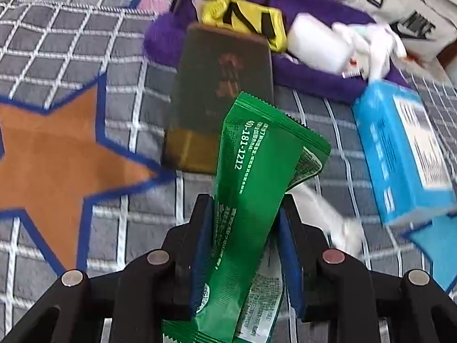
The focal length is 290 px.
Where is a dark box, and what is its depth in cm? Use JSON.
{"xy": [223, 96], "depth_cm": 20.4}
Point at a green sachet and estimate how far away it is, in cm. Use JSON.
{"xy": [249, 203], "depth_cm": 11.4}
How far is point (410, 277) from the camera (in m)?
0.064
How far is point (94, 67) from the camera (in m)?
0.252
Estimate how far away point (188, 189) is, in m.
0.222
